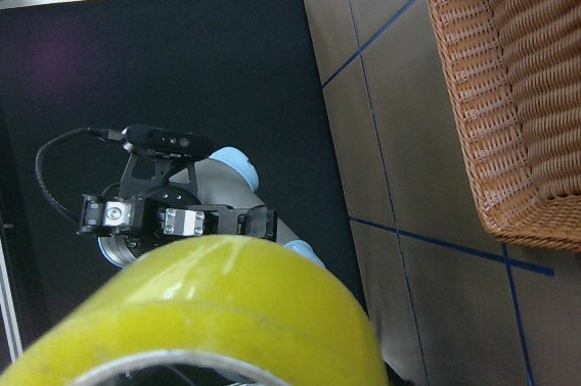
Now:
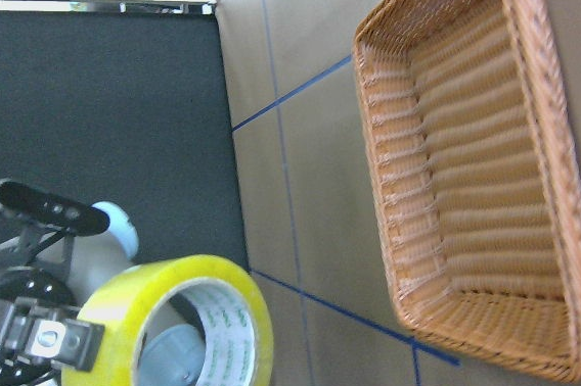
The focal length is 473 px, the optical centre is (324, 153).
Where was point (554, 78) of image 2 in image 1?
out of view
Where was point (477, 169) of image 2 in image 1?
[556, 71]
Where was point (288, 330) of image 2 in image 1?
[389, 269]
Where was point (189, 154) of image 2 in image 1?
[284, 114]
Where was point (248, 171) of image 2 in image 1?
[339, 124]
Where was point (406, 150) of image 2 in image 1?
[484, 65]
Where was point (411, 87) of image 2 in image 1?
[485, 2]
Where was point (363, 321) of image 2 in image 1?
[458, 247]
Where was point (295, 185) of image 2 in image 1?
[383, 128]
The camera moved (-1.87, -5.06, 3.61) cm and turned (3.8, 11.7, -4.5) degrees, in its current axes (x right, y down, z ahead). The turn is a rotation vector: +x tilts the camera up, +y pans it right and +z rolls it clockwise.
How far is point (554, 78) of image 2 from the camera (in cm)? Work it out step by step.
In image 1: out of view, so can't triangulate
Estimated depth ≈ 37.7 cm
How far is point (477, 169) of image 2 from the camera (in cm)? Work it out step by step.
In image 1: (556, 71)
Lens distortion: small
Corrected for the turn = (556, 71) rotated by (-3.8, -11.7, 4.5) degrees = (448, 121)
Shift in y = 121 - 169 = -48 px
Pixels from centre = 121 - 153 = -32 px
Depth = (focal length · move down - pixels from centre · move ahead) / shift = (473 · (-5.06) - (-32) · 3.61) / (-48) = (-2393.38 - (-115.52)) / (-48) = -2277.86 / (-48) = 47.5 cm
